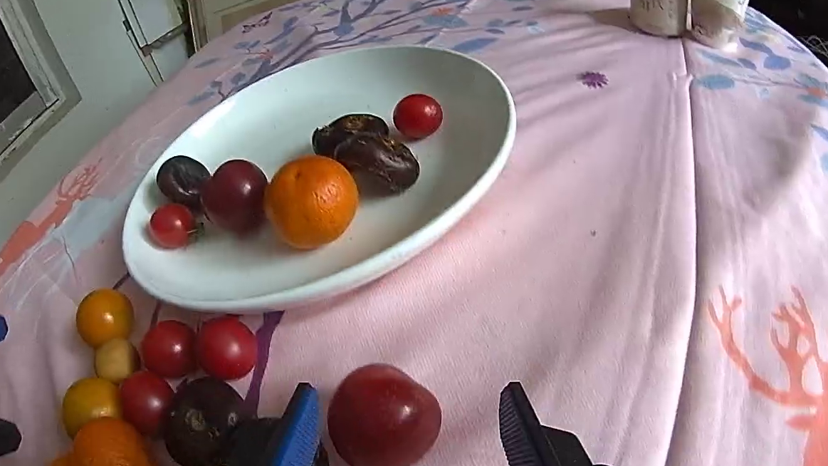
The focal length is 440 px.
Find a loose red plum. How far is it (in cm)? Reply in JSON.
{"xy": [384, 417], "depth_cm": 13.3}
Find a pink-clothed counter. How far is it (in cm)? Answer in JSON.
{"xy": [658, 239], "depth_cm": 19.2}
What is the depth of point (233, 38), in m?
0.587
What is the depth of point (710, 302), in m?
0.164
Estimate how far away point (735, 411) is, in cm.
13.3
